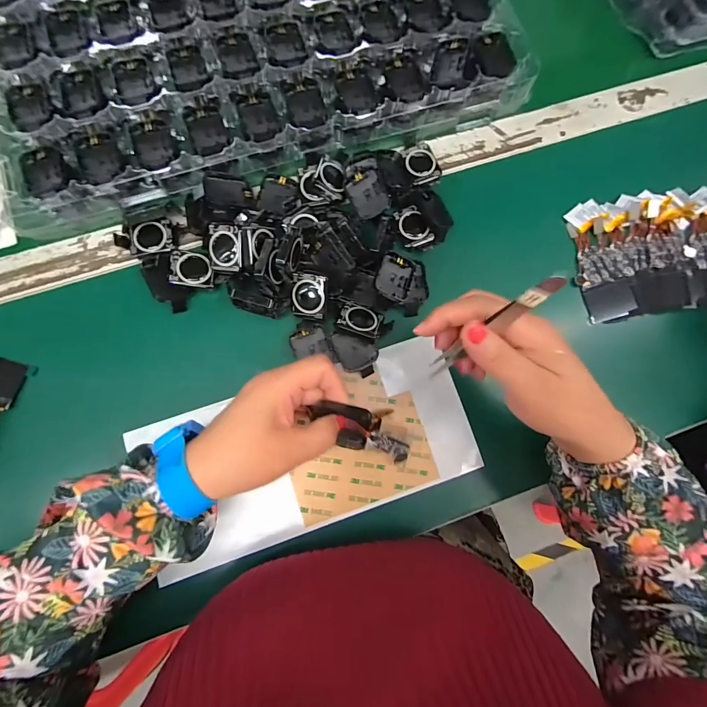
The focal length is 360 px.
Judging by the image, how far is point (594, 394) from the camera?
217mm

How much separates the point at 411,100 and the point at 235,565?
43.6 centimetres

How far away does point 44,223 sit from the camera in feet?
1.035

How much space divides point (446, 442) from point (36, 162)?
0.434 m

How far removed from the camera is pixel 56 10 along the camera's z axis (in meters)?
0.329

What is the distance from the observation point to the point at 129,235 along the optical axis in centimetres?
31.9

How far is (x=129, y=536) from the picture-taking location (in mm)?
201

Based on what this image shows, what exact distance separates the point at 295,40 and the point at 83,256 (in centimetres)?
27.8

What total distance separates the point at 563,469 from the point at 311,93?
377 millimetres

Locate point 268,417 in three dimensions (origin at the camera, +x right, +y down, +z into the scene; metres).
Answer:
(-0.052, 0.039, 0.222)

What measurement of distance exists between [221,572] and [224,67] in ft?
1.442

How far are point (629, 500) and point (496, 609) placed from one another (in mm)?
114

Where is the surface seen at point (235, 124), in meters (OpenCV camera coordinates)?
(-0.105, -0.204, 0.322)

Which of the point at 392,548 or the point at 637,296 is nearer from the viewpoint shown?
the point at 392,548

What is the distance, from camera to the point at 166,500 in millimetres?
213

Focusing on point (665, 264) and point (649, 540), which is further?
point (665, 264)

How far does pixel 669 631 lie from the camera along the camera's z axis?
0.740 ft

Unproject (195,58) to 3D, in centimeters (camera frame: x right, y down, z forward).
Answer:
(-14.4, -26.8, 32.8)

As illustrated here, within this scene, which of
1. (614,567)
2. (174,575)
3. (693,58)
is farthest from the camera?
(693,58)

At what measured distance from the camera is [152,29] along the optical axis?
0.330 metres

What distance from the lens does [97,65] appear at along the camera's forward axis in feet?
1.054

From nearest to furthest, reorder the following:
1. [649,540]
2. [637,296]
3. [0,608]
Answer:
[0,608] < [649,540] < [637,296]
